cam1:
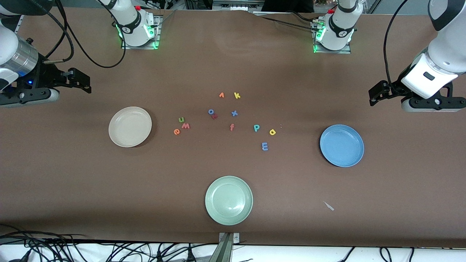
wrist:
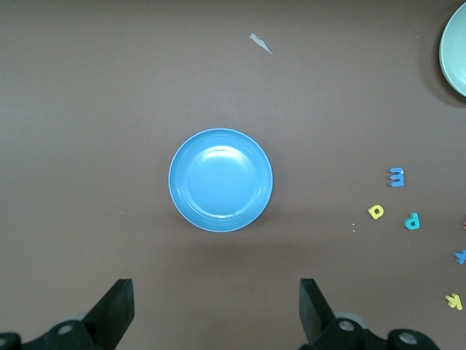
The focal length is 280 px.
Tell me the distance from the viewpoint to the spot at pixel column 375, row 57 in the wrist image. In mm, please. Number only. 530
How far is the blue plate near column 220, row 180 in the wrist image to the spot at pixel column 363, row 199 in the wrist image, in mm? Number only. 286
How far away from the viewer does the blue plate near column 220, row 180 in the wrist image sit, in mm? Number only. 552
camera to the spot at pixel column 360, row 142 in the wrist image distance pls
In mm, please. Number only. 546
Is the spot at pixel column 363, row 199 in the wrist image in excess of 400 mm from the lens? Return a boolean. true
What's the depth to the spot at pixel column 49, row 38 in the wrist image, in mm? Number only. 540
